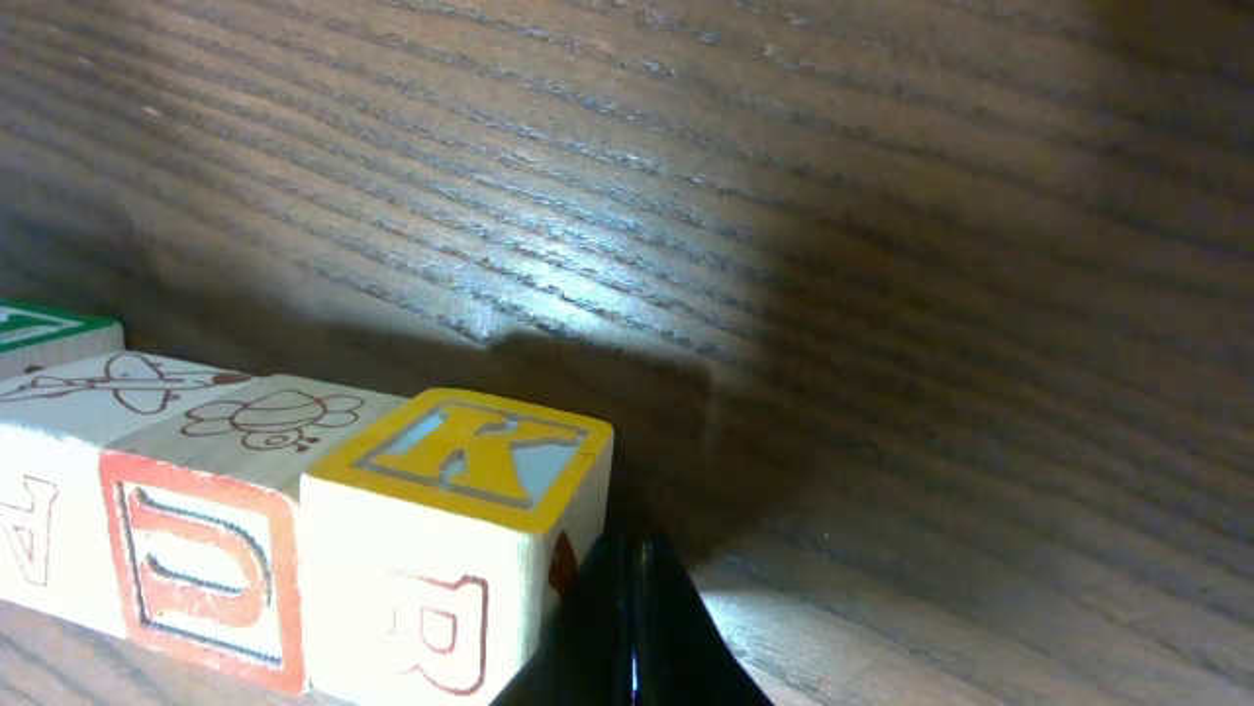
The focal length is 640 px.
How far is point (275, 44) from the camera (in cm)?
9.1
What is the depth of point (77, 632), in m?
0.14
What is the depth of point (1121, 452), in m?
0.08
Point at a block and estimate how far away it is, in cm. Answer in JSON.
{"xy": [198, 487], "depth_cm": 7.8}
